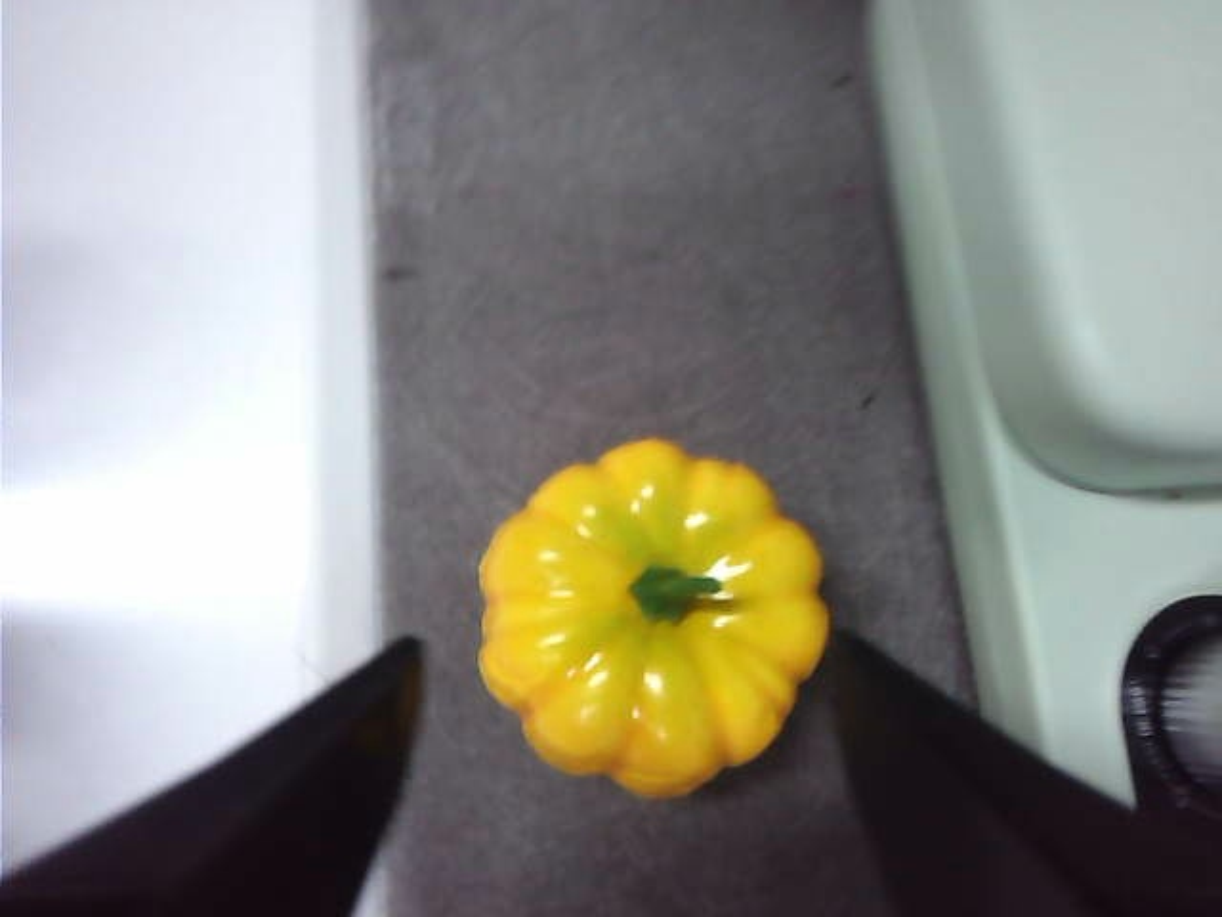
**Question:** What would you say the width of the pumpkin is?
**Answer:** Roughly 7.5 cm.

